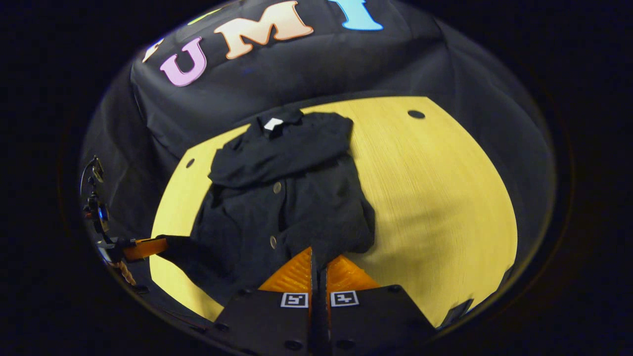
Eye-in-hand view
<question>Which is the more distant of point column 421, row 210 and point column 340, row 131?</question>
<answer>Point column 340, row 131.</answer>
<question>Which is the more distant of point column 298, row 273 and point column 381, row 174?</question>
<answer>Point column 381, row 174.</answer>
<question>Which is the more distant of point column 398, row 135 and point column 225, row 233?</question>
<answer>Point column 398, row 135.</answer>
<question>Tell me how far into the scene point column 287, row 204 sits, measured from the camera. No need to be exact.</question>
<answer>11 in.</answer>
